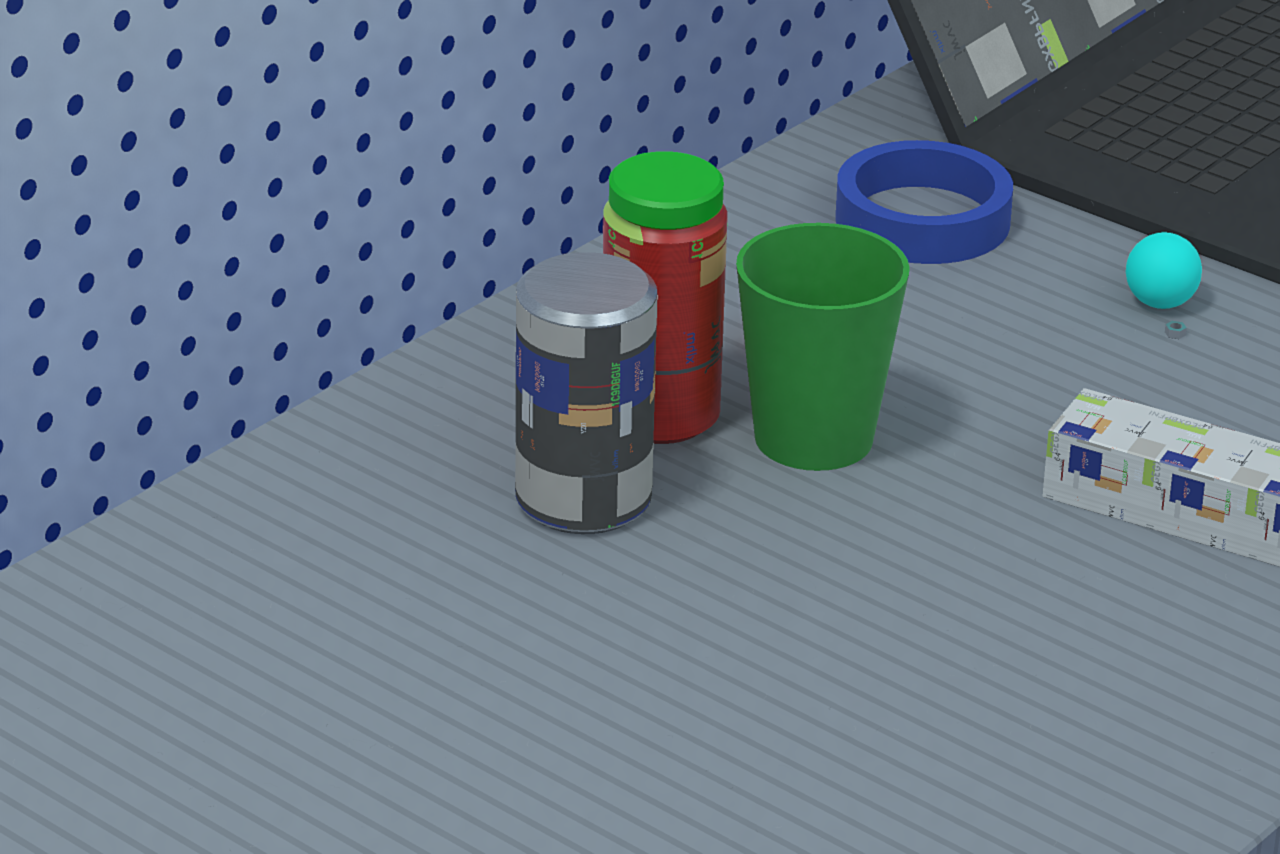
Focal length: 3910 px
Operator: How far away from the viewer does the cup seen at column 819, row 339 sit?
Robot: 1.87 m
Operator: camera to the can seen at column 585, row 392 distance pls
Robot: 1.82 m
Operator: Say which is more distant from the camera: the spot at pixel column 1042, row 130 or the spot at pixel column 1273, row 516.
Robot: the spot at pixel column 1042, row 130
Operator: What's the camera depth reading for the ball seen at column 1163, row 270?
Robot: 2.03 m
Operator: What depth does the camera see the spot at pixel column 625, row 554 at?
Robot: 1.86 m
Operator: Estimate the camera's range to the nut seen at column 1175, row 329.
Robot: 2.03 m
Operator: What distance is the spot at pixel column 593, row 247 from the camera at?
Robot: 2.10 m
